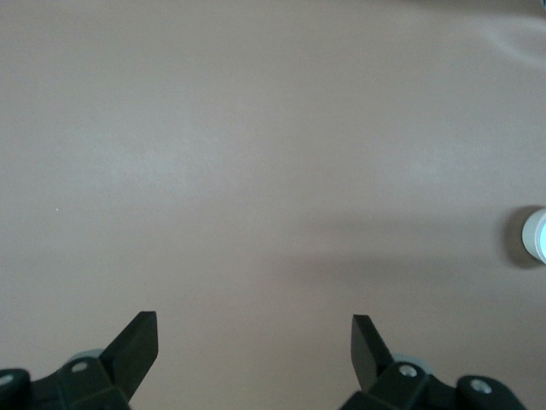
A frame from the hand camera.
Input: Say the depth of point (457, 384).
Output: 3.9 inches.
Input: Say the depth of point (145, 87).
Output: 23.1 inches.
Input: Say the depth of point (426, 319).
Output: 24.2 inches.
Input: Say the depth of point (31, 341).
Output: 23.6 inches.
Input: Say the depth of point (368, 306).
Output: 24.1 inches.
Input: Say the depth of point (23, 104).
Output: 23.0 inches.
